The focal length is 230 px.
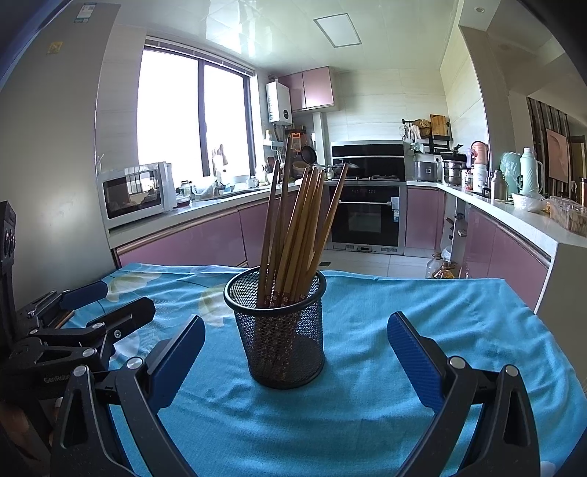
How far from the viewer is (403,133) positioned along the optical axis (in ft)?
7.118

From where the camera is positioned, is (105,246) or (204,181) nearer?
(105,246)

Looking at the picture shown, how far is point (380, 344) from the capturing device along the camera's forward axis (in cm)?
22.8

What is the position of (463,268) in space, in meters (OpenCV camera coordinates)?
(0.991, 0.080, 1.051)

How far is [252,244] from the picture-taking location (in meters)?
1.362

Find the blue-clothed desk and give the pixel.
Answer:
(422,312)

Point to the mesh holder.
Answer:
(279, 330)

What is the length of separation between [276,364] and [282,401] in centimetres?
3.9

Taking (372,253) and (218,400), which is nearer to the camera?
(218,400)

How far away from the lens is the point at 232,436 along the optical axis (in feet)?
0.449

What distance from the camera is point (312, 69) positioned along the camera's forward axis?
2.089m

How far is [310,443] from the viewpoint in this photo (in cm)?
12.9

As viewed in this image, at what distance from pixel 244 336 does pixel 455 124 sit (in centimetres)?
272.6

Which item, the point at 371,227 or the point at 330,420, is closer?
the point at 330,420

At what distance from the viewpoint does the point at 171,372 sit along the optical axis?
0.071 meters

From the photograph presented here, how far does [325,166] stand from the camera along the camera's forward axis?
2.635 meters

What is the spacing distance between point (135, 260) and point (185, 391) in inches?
27.32

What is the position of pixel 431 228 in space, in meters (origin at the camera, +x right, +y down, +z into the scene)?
(1.390, -0.264, 1.978)

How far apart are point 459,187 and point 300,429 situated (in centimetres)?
200.3

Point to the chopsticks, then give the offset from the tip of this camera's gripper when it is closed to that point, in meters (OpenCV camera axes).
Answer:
(294, 228), offset (-0.002, -0.063, 0.098)
